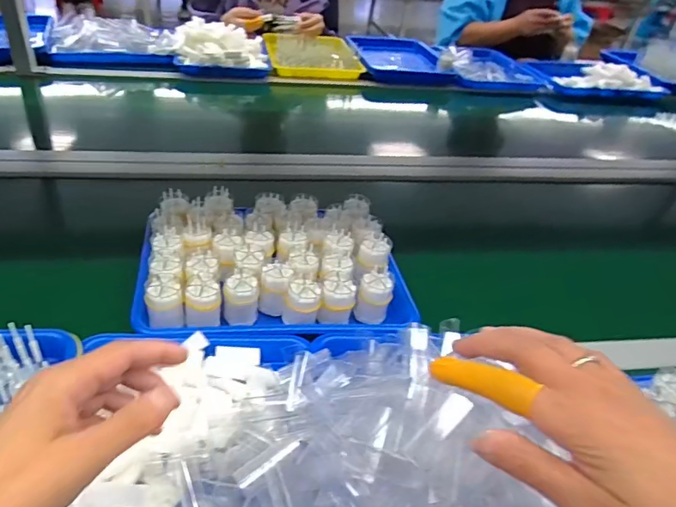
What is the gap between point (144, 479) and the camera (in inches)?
14.92

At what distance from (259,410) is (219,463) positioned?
6.2 centimetres

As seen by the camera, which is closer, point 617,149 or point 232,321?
point 232,321

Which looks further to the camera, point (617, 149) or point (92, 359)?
point (617, 149)

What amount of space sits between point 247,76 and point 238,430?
3.638 feet

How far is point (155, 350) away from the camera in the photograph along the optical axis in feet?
0.91

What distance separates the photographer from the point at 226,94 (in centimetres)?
131.0

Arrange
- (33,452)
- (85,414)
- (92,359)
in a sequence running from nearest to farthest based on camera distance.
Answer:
(33,452), (92,359), (85,414)

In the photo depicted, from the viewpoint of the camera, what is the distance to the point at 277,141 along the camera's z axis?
5.743 ft

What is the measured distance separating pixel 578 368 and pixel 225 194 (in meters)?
0.51

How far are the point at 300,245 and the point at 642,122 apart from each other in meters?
1.81

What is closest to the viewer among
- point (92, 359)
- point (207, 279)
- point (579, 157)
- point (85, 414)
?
point (92, 359)

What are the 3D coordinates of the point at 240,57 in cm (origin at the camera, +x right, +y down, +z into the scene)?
(-26.3, -51.4, 126.2)

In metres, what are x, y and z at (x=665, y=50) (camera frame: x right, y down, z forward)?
(1.188, -0.749, 2.004)

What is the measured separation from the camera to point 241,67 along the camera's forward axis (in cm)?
127.5

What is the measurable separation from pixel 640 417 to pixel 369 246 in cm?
40.7

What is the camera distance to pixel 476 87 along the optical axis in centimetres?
146.8

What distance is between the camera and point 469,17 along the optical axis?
6.138 feet

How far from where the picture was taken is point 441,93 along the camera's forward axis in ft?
4.90

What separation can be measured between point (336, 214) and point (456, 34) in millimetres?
1504

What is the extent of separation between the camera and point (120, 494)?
33.9cm

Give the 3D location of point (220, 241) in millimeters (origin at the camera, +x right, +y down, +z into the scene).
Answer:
(-149, -15, 591)

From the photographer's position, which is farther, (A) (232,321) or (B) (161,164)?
(B) (161,164)
